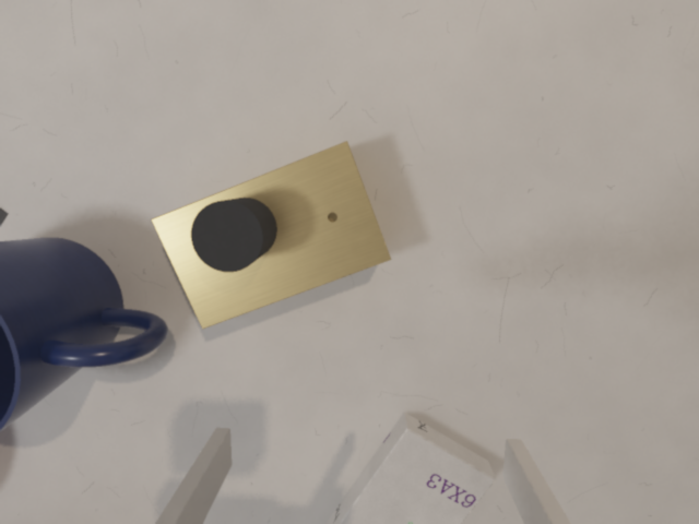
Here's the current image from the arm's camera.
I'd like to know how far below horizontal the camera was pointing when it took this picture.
79 deg.
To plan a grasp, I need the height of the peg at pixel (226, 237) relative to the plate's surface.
3.0 centimetres.
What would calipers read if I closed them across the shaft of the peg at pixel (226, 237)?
3.0 centimetres.
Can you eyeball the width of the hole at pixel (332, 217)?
0.5 centimetres.
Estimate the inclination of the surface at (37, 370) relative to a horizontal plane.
88 deg.
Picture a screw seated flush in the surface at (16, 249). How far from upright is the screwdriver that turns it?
87 deg.
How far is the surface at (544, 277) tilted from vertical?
90 deg.
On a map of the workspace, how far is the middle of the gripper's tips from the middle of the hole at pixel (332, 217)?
5.0 centimetres.
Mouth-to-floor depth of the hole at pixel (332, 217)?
0.6 centimetres.
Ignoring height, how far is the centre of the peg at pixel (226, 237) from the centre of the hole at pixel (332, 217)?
4.1 centimetres.
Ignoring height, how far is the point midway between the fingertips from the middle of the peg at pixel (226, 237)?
7.0 centimetres.
